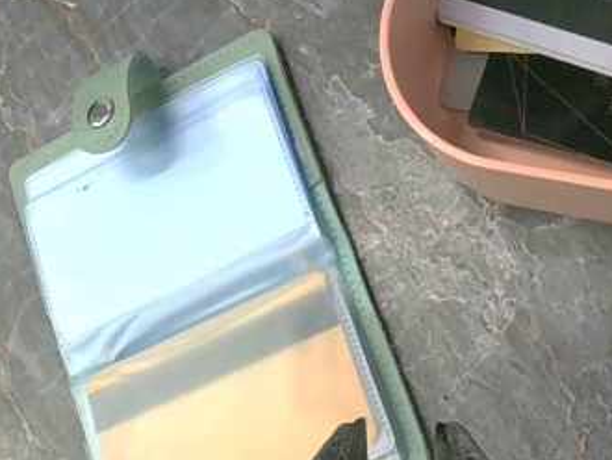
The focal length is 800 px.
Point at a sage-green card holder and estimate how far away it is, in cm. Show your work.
Pixel: (223, 344)
Edges: (60, 346), (356, 262)
Span in pixels = √((356 − 60)² + (346 − 262)²) = 308 px
Physical span ≈ 10.0 cm
Depth = focal length × physical span ÷ span in pixels = 800 × 10.0 ÷ 308 = 26.0 cm
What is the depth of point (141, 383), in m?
0.24
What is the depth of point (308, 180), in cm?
24.3
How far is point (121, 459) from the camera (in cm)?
24.3
